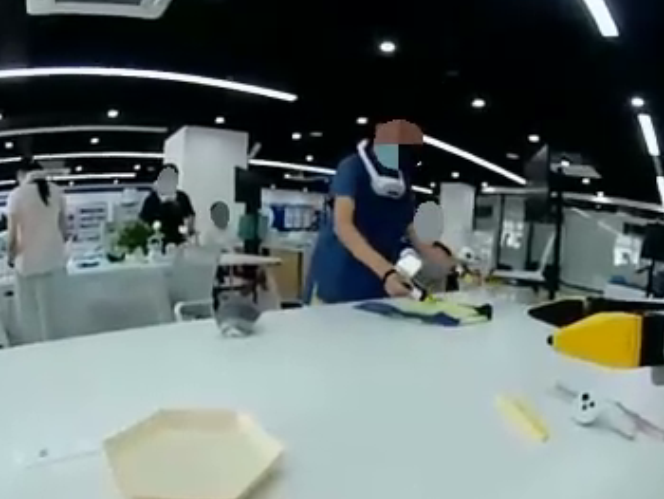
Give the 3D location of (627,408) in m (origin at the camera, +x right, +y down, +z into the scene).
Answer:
(0.585, 0.274, 0.584)

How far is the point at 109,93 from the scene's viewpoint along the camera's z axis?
440.8cm

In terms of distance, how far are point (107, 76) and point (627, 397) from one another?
17.206 feet

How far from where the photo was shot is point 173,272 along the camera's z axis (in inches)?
101.69

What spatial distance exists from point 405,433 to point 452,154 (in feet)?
20.152

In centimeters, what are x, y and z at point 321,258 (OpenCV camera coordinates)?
(-4.3, 3.9, 167.4)

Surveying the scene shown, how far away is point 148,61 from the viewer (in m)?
3.609

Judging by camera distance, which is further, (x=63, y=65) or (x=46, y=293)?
(x=63, y=65)

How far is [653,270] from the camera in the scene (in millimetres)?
3363

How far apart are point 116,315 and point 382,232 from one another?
108.0 cm

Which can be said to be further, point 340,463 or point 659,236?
point 659,236

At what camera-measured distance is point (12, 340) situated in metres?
1.846

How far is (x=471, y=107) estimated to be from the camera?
477.4cm

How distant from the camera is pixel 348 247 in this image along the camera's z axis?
5.144ft

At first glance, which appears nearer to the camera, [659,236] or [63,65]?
[659,236]

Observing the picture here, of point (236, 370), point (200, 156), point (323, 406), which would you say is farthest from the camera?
point (200, 156)

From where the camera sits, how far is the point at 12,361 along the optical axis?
2.226ft

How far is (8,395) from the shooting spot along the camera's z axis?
516 millimetres

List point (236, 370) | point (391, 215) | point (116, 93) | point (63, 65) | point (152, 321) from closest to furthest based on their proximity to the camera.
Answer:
point (236, 370), point (152, 321), point (391, 215), point (63, 65), point (116, 93)

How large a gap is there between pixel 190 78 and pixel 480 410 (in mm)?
4277

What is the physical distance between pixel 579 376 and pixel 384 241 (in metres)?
1.030

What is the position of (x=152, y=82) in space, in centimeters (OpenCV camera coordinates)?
(-218.4, -221.1, 439.2)

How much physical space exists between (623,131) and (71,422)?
18.782ft
